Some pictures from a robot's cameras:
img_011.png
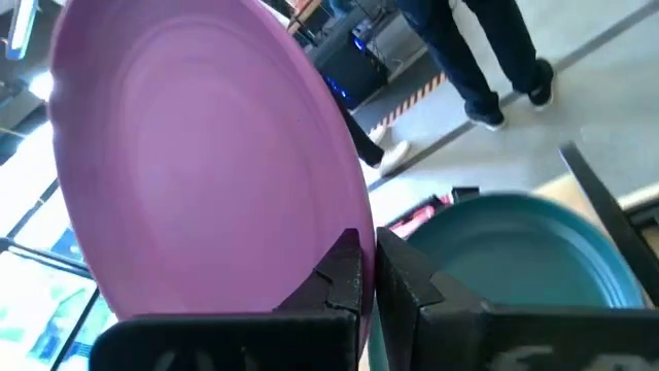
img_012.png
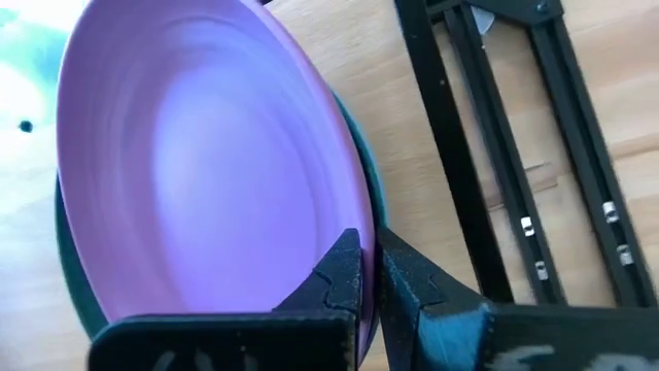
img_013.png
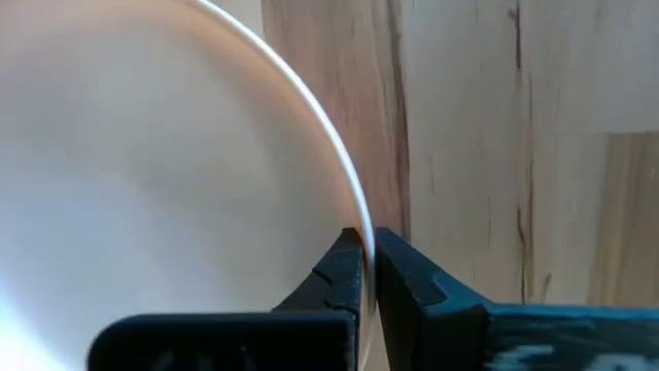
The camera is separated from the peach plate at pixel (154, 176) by 0.12 m.
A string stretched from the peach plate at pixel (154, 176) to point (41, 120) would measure 0.04 m.
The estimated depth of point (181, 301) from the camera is 0.12 m.
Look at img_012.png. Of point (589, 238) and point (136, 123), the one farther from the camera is point (589, 238).
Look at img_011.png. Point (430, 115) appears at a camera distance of 2.26 m.
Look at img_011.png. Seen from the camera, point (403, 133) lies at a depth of 2.38 m.
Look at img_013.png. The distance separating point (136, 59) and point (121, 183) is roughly 0.04 m.
